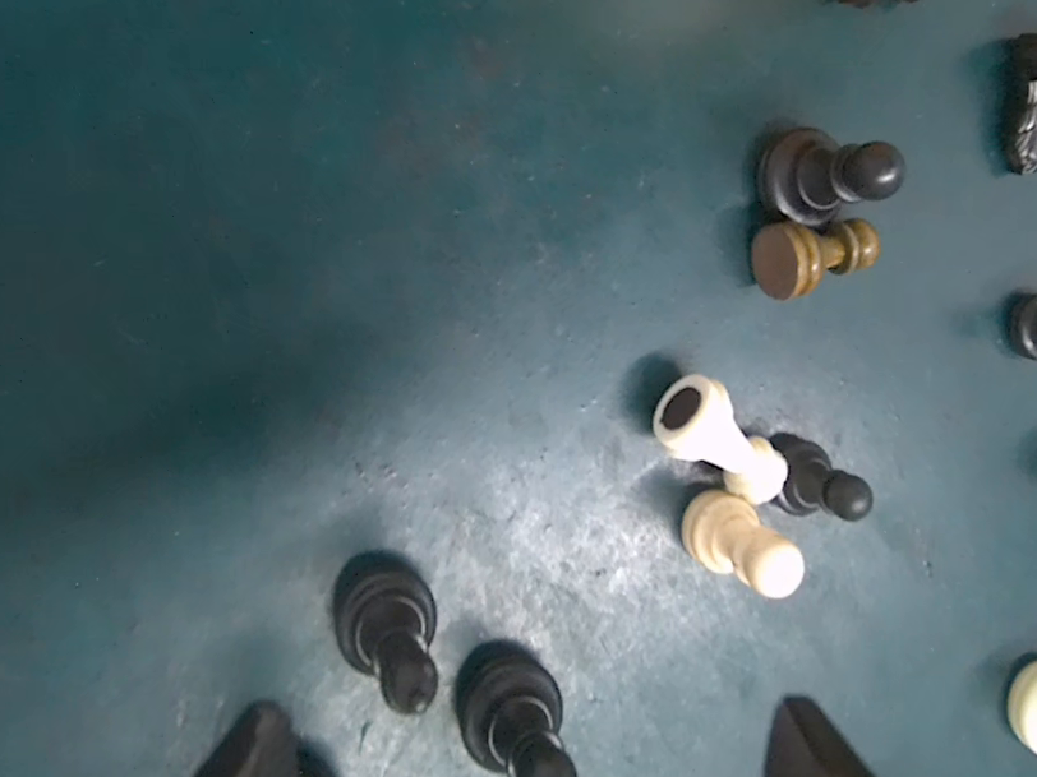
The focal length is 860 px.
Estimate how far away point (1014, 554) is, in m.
0.212
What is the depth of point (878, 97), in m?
0.199
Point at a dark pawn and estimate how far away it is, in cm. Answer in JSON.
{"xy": [506, 689], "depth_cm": 16.6}
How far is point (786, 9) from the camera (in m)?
0.192
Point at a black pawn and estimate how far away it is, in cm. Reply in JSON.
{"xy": [378, 599], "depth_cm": 15.9}
